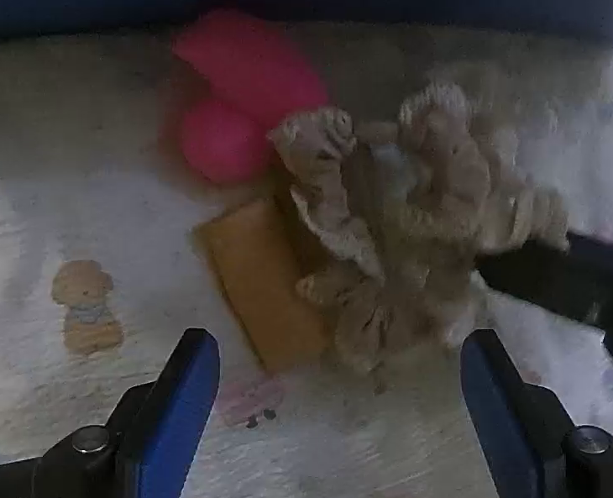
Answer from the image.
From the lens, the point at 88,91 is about 142 millimetres away.
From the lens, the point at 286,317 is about 161 millimetres away.
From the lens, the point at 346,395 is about 171 millimetres away.
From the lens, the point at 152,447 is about 80 millimetres away.
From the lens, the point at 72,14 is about 114 millimetres away.
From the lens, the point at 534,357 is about 202 millimetres away.
